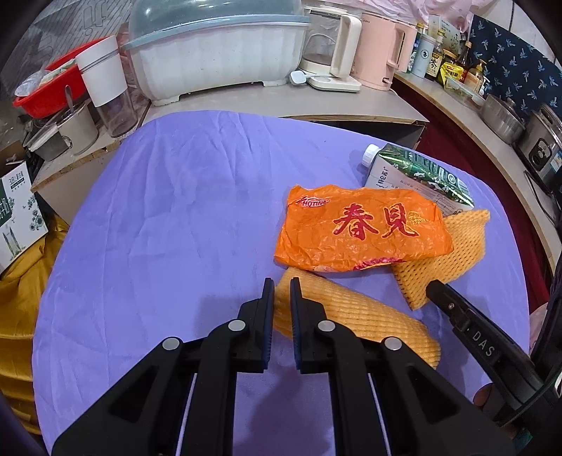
1. The orange crumpled plastic bag at (358, 232) from point (170, 176), distance, in inches? Return JSON.
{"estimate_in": 7.8}
2. Which of these is closer to the viewer: the covered white dish rack at (218, 56) or point (398, 98)? Return JSON.
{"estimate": "covered white dish rack at (218, 56)"}
3. How far back from the lens is the purple cloth at (176, 218), in inches? Return JSON.
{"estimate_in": 7.3}
4. Depth order question: does point (108, 153) come after the orange crumpled plastic bag at (358, 232) going away from the camera? Return JSON.
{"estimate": true}
5. Let me know the depth of point (431, 175). Answer in inches. Return JSON.
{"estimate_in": 6.8}
6. how far away is point (170, 176) from the camera in this shot
Answer in inches. Return JSON.
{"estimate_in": 8.3}
